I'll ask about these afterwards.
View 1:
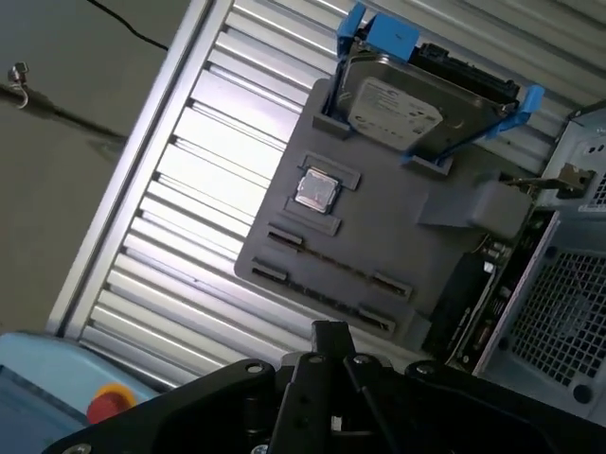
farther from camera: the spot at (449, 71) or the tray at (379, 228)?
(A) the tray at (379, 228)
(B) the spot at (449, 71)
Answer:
(A) the tray at (379, 228)
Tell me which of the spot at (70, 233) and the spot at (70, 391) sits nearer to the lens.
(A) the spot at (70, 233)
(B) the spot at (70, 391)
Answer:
(B) the spot at (70, 391)
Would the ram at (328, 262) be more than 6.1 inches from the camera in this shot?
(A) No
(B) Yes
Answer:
(B) Yes
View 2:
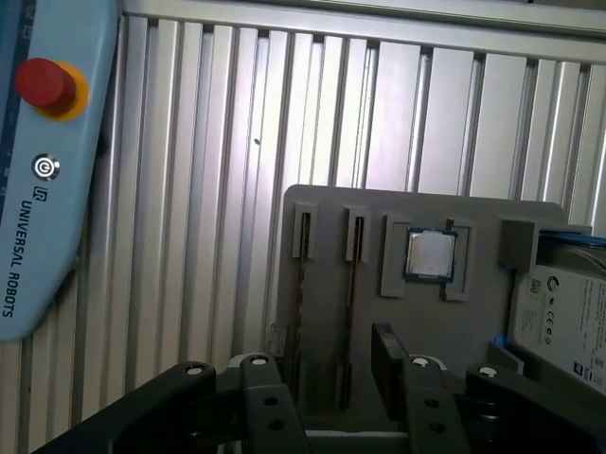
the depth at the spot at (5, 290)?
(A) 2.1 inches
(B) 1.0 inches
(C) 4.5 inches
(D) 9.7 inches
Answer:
(D) 9.7 inches
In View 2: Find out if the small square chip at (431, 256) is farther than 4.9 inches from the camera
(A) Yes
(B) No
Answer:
(A) Yes
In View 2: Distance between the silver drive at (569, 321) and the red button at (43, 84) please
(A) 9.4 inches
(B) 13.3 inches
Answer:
(B) 13.3 inches
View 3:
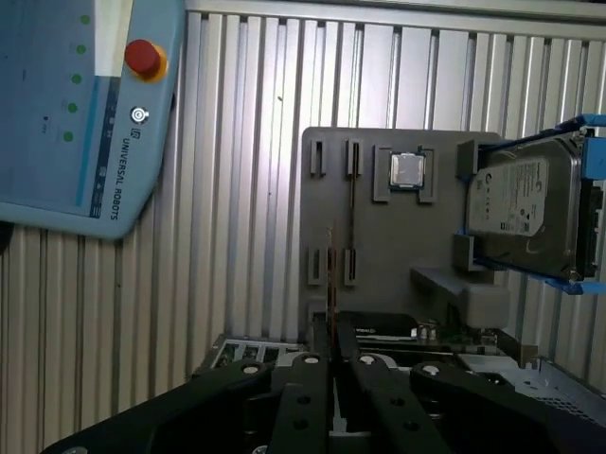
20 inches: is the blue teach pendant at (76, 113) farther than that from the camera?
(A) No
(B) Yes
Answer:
(A) No
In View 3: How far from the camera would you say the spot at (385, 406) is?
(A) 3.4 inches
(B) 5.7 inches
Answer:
(A) 3.4 inches
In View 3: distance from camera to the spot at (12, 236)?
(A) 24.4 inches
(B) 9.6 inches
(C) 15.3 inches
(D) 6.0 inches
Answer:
(C) 15.3 inches
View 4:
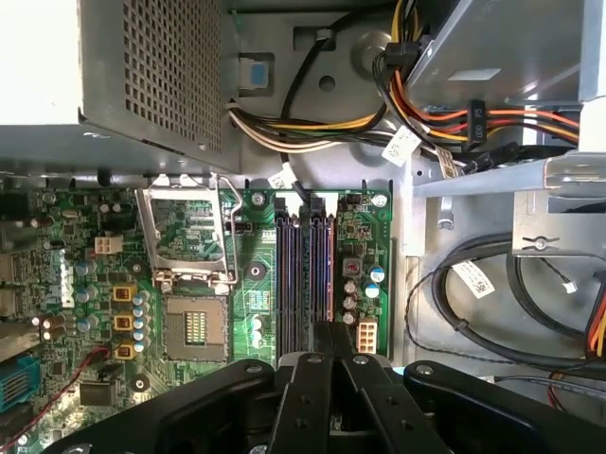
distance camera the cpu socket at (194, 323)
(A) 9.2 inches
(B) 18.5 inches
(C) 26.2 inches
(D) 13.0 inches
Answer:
(A) 9.2 inches
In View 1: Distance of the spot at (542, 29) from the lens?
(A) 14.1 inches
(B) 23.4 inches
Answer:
(A) 14.1 inches
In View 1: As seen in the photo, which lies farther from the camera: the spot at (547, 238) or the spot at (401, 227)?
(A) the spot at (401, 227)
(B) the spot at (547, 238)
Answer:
(A) the spot at (401, 227)
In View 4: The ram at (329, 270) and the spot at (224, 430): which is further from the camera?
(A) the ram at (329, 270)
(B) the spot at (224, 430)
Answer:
(A) the ram at (329, 270)
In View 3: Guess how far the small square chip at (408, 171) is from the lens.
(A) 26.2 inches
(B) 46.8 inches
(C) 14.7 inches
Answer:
(C) 14.7 inches
